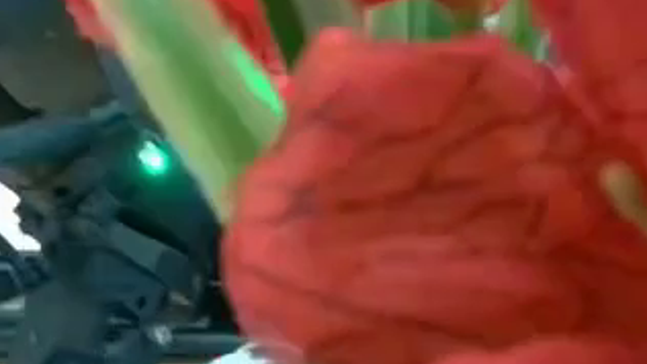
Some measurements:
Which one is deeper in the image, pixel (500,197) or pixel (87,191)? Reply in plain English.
Of the two, pixel (87,191) and pixel (500,197), the farther is pixel (87,191).
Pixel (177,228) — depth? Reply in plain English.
From the lens, pixel (177,228) is about 22.4 centimeters away.
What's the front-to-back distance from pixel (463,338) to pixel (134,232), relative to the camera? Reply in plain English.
The difference in camera distance, pixel (134,232) minus pixel (463,338), is 15.4 centimeters.
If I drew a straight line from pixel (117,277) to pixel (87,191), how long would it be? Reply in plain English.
Measured in 3D, the distance from pixel (117,277) to pixel (87,191) is 2.9 centimeters.
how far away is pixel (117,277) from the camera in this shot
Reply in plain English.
From where the picture was taken, pixel (117,277) is about 21.3 centimeters away.
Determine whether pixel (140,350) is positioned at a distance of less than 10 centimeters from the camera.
Nope
